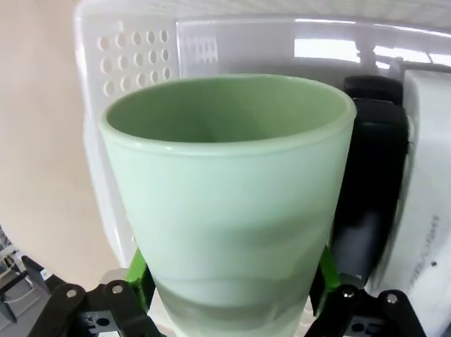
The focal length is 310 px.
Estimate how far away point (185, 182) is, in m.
0.069
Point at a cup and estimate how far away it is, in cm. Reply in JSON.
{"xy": [229, 163], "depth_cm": 6.4}
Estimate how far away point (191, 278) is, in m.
0.088
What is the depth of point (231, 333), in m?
0.100
